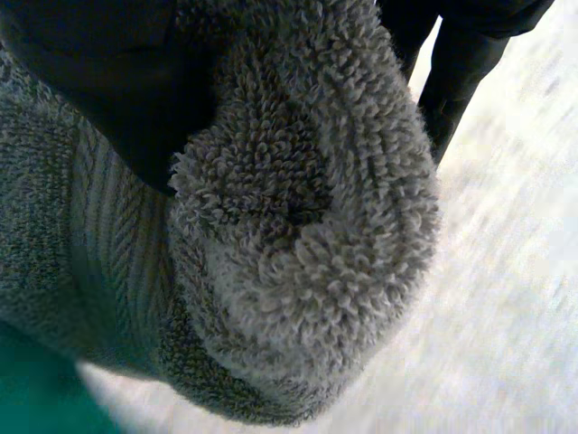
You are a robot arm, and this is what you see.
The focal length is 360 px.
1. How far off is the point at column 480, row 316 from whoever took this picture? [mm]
500 mm
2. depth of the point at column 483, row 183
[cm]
53.4 cm
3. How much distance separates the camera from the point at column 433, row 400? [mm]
472 mm
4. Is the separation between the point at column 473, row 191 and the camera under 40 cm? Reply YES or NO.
NO
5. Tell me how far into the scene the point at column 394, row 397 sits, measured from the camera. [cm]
46.4 cm
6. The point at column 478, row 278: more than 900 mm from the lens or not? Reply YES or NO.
NO
